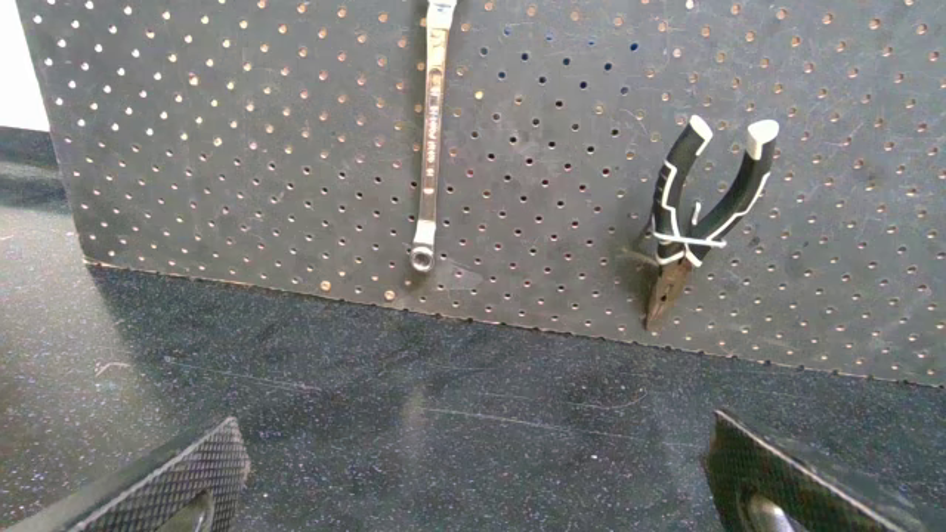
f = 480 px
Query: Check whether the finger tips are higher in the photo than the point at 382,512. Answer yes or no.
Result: Yes.
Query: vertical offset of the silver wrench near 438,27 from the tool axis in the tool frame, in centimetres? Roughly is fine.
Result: Move the gripper 8 cm up.
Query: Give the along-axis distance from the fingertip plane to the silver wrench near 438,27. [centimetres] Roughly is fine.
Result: Estimated 23 cm.
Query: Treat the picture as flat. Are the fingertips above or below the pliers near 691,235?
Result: In the picture, the fingertips are below the pliers near 691,235.
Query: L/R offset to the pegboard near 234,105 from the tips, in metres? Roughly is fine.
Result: I'd say 0.18 m to the left.
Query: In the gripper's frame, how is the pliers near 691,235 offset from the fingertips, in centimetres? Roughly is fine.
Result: Shift 13 cm to the right, 4 cm down and 22 cm forward.
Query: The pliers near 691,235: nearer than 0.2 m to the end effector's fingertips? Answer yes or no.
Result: No
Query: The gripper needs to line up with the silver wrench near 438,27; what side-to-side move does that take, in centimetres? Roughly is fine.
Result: 3 cm to the left.
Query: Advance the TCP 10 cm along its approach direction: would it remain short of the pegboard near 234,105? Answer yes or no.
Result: Yes
